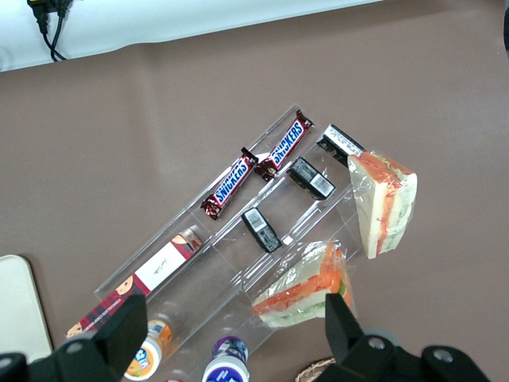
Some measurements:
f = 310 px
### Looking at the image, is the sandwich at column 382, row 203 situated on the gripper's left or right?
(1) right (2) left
1

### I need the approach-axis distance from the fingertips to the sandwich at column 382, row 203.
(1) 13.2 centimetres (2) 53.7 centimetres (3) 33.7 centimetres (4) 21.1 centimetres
4

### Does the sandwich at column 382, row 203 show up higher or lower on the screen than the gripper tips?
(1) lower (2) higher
2

